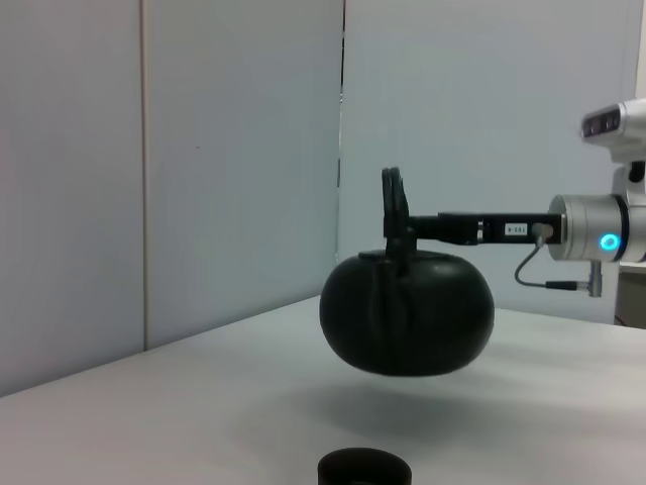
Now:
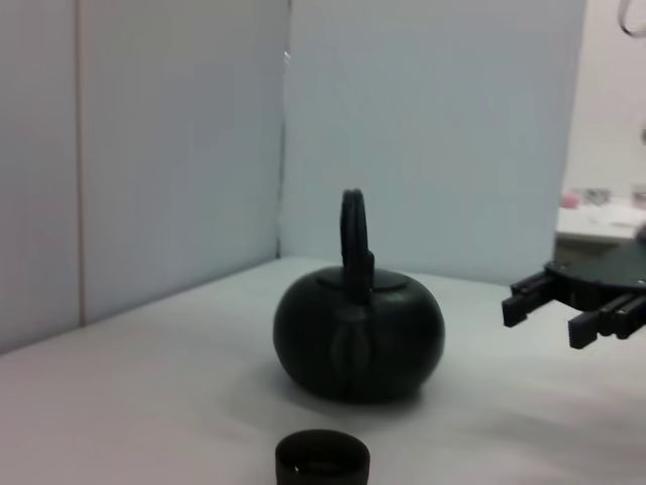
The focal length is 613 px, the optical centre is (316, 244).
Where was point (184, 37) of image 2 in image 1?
[244, 77]
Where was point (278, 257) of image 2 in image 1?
hidden
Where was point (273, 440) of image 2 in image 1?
[315, 458]
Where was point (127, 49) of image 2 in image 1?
[191, 89]
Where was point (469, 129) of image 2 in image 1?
[528, 158]
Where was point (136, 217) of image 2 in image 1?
[198, 247]
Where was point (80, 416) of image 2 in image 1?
[137, 431]
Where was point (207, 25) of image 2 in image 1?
[266, 66]
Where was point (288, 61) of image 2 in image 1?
[345, 97]
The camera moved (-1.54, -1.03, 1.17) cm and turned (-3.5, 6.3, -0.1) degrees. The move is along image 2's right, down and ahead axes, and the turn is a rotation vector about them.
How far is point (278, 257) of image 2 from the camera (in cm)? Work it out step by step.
In image 1: hidden, so can't triangulate
Depth by eye ≈ 96.5 cm
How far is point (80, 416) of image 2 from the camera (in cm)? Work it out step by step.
In image 1: (137, 431)
Lens distortion: small
Without the rotation = (137, 431) rotated by (3.5, -6.3, 0.1) degrees = (65, 397)
Disparity in y = 397 - 416 = -19 px
Pixels from centre = 397 - 244 = 153 px
Depth = (focal length × move down - pixels from centre × move ahead) / disparity = (613 × (-1.03) - 153 × 1.17) / (-19) = (-631.39 - 179.01) / (-19) = -810.4 / (-19) = 42.7 cm
